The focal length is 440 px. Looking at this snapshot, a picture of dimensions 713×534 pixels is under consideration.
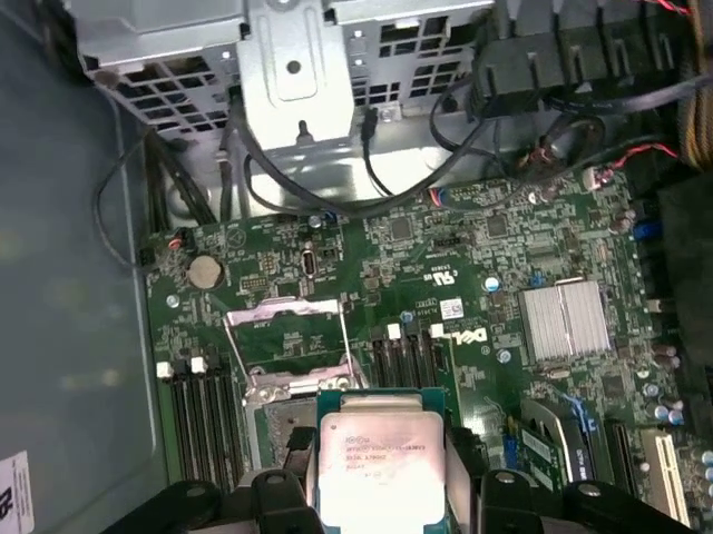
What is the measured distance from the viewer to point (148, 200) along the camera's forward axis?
0.291m

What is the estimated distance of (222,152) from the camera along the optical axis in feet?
0.952

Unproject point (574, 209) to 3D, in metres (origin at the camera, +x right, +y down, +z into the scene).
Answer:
(0.135, -0.038, 0.270)

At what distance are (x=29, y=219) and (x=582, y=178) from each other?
29.5 centimetres

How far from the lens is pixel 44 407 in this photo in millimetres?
180

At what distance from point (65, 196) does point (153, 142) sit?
81 millimetres

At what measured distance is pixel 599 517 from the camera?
0.096 meters

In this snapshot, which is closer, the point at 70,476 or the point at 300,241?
the point at 70,476

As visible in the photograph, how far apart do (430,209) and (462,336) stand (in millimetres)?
80

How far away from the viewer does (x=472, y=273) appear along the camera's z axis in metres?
0.269

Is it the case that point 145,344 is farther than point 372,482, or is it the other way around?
point 145,344

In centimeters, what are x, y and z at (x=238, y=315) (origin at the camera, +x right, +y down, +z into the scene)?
(-7.0, 2.7, 27.1)

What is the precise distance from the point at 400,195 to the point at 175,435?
19.8cm

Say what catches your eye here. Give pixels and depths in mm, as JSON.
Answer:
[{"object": "thin silver cpu cover", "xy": [259, 313], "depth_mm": 270}]

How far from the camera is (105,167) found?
0.833 feet

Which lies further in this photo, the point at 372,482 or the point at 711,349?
the point at 711,349

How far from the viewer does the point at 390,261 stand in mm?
271

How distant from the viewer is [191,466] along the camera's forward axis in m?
0.263
